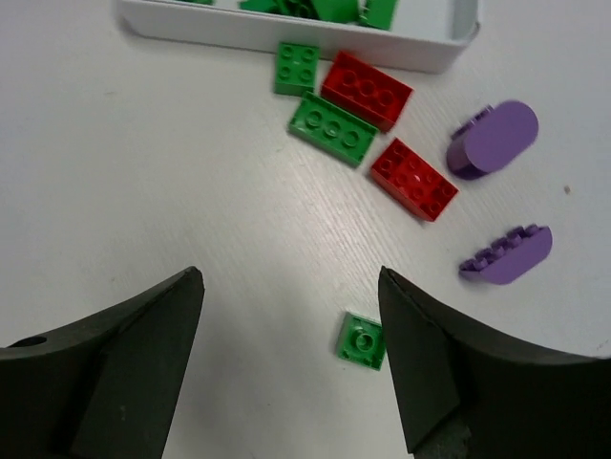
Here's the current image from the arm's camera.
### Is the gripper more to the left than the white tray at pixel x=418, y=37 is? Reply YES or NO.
YES

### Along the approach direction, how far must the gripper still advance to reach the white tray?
193 millimeters

